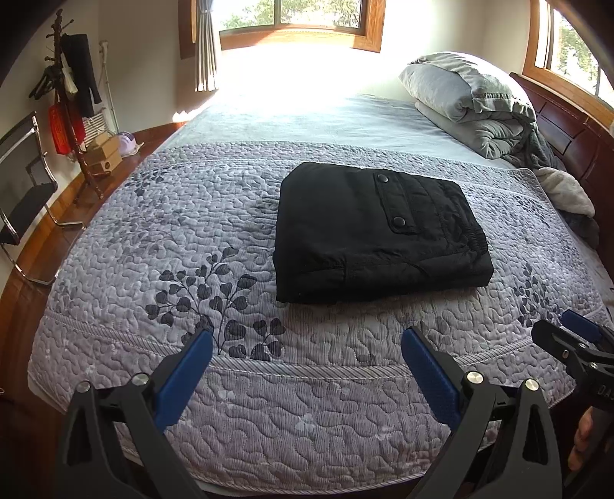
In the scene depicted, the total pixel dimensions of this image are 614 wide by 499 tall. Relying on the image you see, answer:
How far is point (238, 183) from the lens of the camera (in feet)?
1.591

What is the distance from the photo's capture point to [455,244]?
30.2 cm

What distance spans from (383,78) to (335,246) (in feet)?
6.049

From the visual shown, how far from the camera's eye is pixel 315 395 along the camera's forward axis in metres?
0.237

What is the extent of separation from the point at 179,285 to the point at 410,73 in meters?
1.595

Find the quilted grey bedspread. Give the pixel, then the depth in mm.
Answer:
[192,238], 368 mm

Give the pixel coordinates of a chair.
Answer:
(27,192)

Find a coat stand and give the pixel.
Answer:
(59, 51)

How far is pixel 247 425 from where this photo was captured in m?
0.205

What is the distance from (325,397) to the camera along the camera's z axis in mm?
235

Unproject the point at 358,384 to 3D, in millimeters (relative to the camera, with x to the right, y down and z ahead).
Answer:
(61, 145, 246)

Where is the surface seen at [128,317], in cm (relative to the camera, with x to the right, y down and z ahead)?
(-25.9, 8.2, 26.4)

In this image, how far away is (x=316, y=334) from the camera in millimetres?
277

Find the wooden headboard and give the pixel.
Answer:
(568, 127)

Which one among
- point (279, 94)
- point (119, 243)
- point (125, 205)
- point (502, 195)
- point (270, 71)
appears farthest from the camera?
point (270, 71)

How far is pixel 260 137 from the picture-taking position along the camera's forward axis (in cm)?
69.3

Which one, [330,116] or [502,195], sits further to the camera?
[330,116]

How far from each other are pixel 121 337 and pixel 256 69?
1995mm

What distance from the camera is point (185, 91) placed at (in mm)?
1509

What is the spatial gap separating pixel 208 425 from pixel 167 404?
0.199m

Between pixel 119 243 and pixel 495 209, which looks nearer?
pixel 119 243
